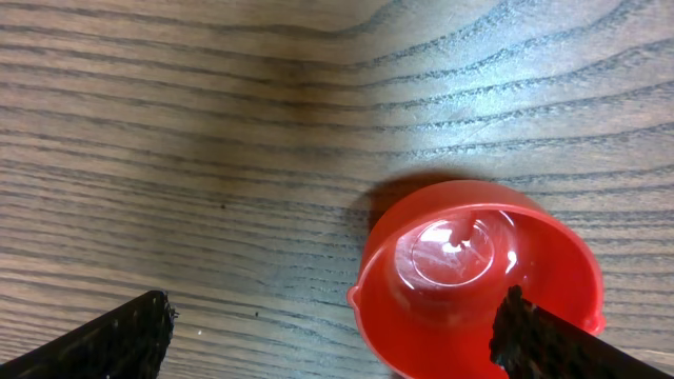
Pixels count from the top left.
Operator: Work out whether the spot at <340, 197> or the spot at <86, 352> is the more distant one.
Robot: The spot at <340, 197>.
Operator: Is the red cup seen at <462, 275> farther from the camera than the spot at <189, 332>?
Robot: No.
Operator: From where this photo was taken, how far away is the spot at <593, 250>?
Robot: About 4.6 in.
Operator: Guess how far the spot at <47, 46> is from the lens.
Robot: About 4.6 in.
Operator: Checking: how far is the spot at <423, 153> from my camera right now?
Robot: About 4.4 in.
